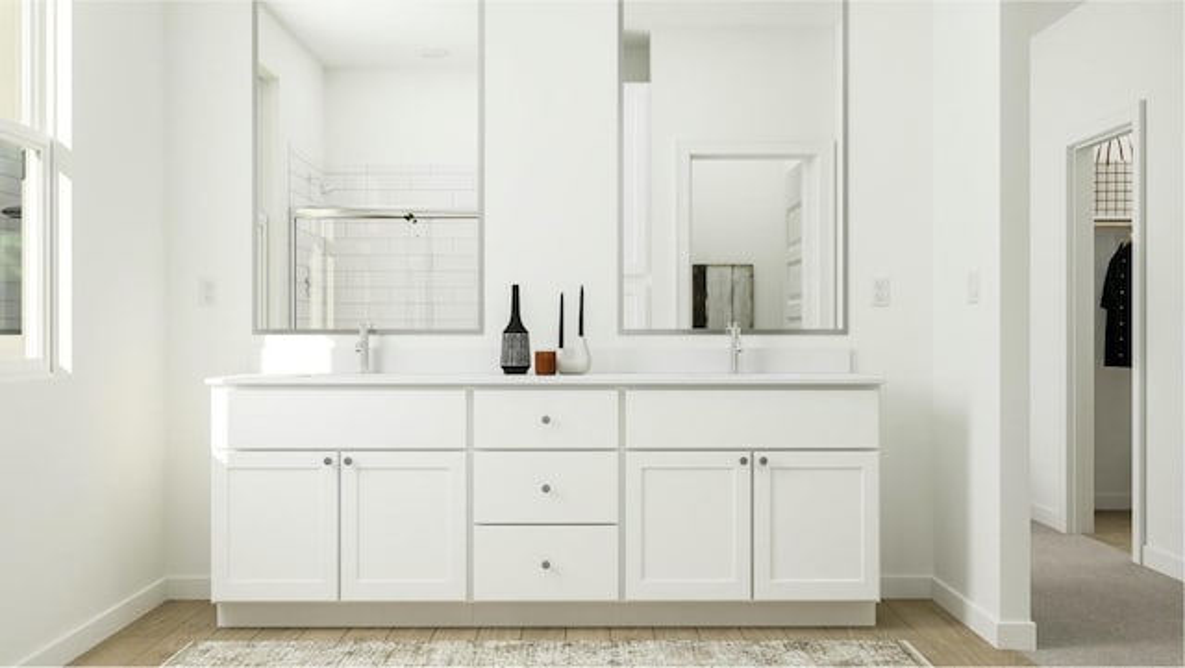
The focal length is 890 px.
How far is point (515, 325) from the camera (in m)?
3.168
